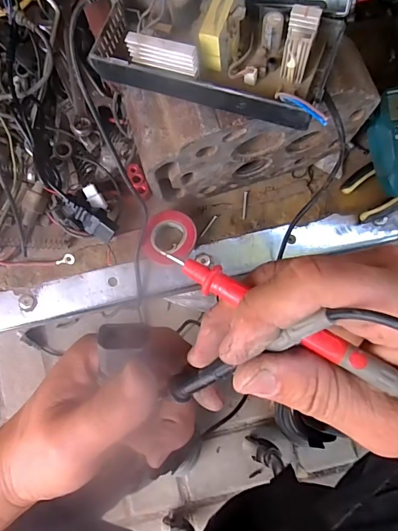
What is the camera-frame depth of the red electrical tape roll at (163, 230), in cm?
42.6
